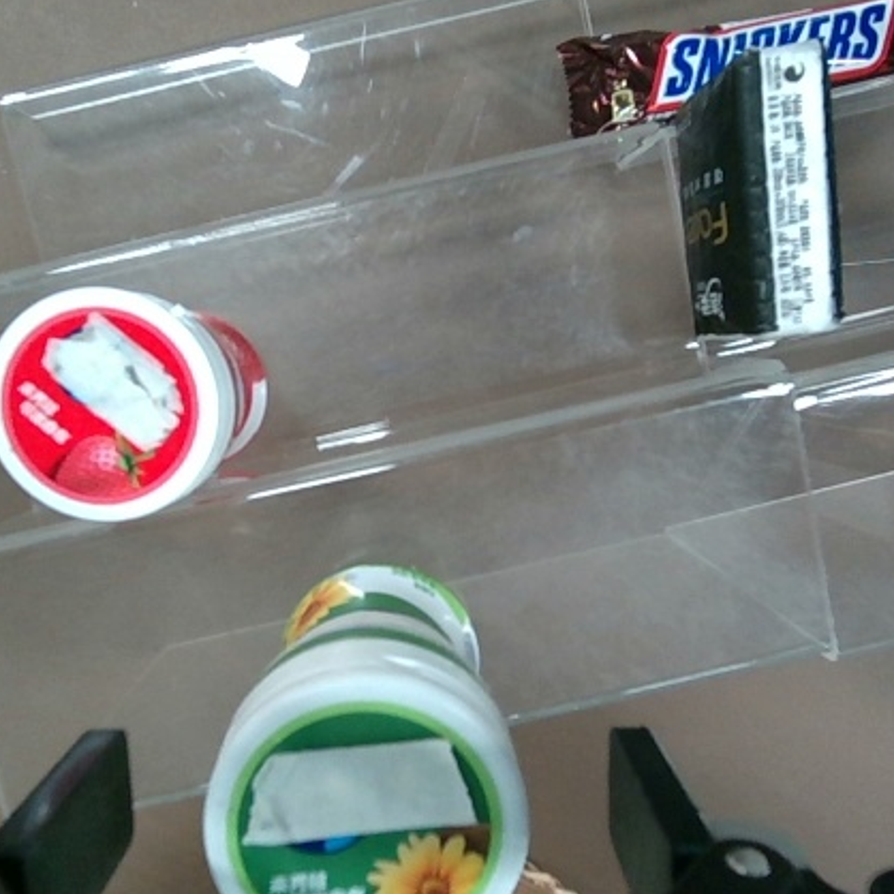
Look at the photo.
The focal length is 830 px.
Where do I need to move, side to side and up and down, to be pointing at the dark little box at pixel (760,191)?
A: 9.7 cm to the right, 11.4 cm down B: 9.7 cm to the left, 11.4 cm up C: 9.7 cm to the left, 11.4 cm down D: 9.7 cm to the right, 11.4 cm up
D: 9.7 cm to the right, 11.4 cm up

Would the hand remain short of the dark little box at pixel (760,191) following a 15 cm forward move along its axis?
A: Yes B: No
B: No

Do you know how far the fingertips are from the green gum at pixel (366,805)?
A: 4.6 cm B: 9.2 cm C: 2.3 cm D: 1.1 cm
C: 2.3 cm

